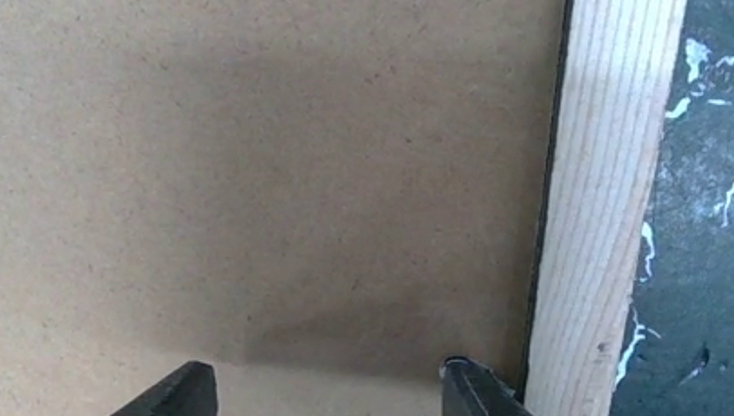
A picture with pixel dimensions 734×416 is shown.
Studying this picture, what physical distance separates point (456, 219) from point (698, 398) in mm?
66

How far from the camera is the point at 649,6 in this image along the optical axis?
11.4 centimetres

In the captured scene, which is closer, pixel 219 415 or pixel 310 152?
pixel 310 152

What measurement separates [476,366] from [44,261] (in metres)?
0.087

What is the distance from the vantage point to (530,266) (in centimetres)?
14.1

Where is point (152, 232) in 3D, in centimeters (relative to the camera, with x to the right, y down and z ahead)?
(-4.1, 0.5, 14.9)

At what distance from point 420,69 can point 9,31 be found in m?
0.070

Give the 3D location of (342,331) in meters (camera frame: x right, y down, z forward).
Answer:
(-0.005, 0.024, 0.152)

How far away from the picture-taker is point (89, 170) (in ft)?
0.477

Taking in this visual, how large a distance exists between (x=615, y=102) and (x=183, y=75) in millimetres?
70

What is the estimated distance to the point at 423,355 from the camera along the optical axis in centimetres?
15.2

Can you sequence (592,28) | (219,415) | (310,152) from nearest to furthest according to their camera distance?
(592,28)
(310,152)
(219,415)

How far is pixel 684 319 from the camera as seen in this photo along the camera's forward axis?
0.491 feet

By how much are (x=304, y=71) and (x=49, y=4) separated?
0.145ft

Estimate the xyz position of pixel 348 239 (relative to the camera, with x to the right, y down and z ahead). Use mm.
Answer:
(-3, 6, 144)

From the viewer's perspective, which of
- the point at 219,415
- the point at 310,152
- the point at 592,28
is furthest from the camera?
the point at 219,415

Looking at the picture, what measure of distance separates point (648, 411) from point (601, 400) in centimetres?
2.9

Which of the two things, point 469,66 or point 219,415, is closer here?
point 469,66

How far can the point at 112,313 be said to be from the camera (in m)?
0.158

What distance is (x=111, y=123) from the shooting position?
14.1 cm

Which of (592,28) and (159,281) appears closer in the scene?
(592,28)

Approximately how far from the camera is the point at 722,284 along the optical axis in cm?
14.6

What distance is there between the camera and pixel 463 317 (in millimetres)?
147
